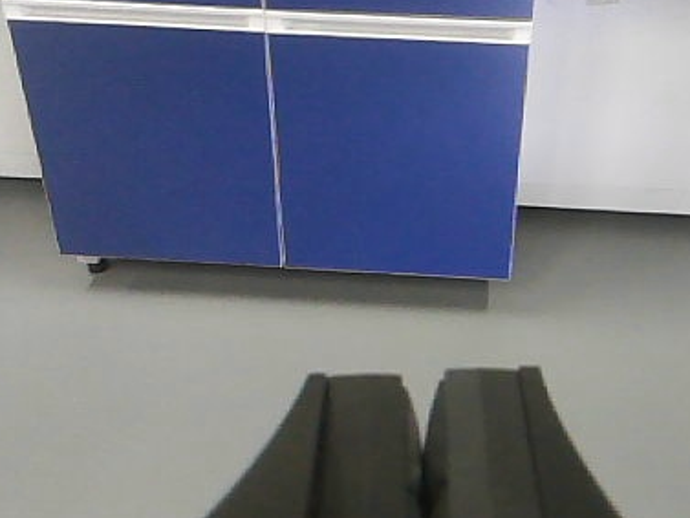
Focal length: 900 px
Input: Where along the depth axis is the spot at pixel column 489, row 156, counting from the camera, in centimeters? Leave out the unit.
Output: 137.8
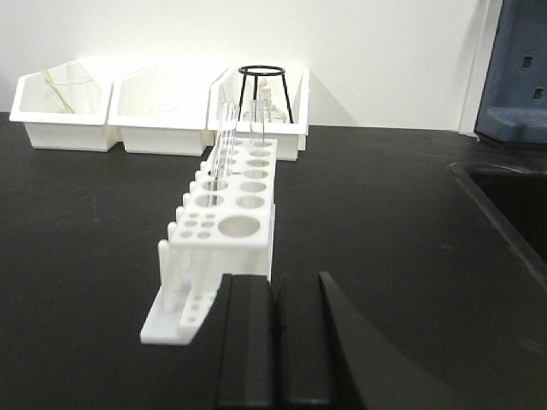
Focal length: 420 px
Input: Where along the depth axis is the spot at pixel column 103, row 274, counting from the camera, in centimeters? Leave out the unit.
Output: 40.9
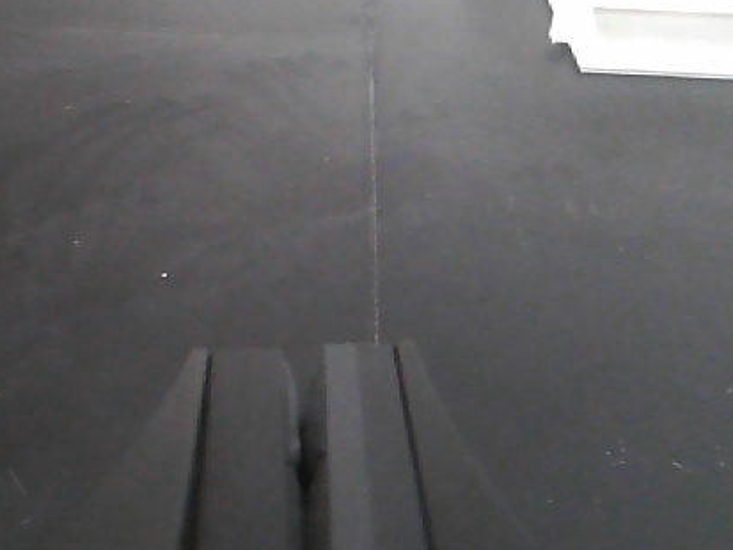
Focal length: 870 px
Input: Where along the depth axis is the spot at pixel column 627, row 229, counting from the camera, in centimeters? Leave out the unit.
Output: 43.3
